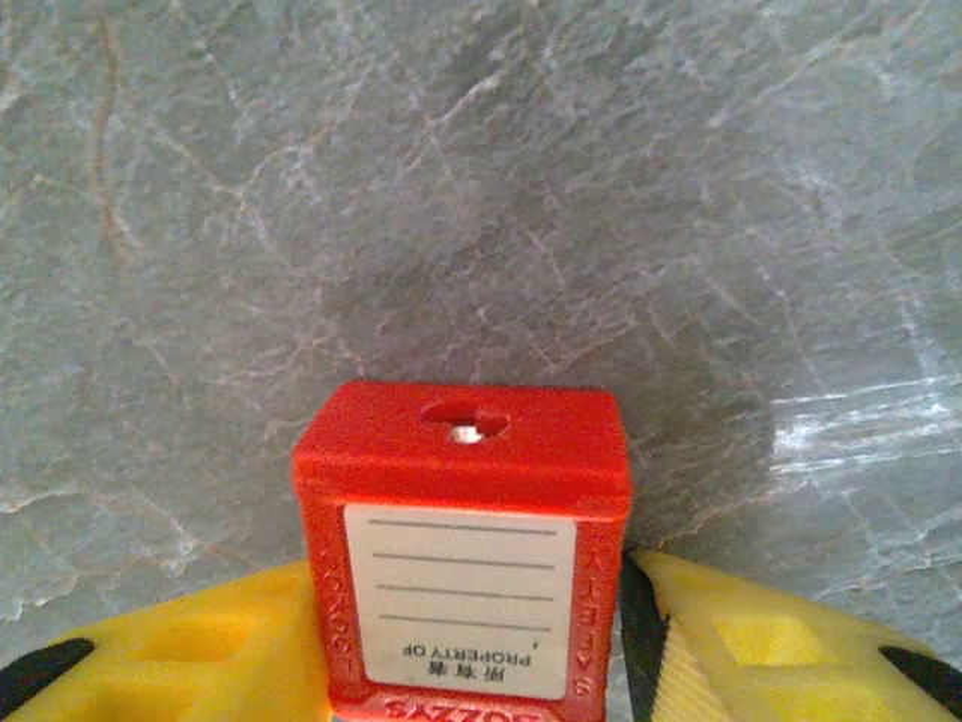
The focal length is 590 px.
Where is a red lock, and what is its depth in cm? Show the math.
Location: (466, 507)
Edge pixels: (308, 548), (619, 559)
Apparent span = √((619 − 308)² + (559 − 548)²) = 311 px
Actual span ≈ 3.8 cm
Depth = focal length × actual span ÷ apparent span = 590 × 3.8 ÷ 311 = 7.2 cm
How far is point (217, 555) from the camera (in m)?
0.10
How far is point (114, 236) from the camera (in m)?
0.08
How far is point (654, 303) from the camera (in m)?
0.07
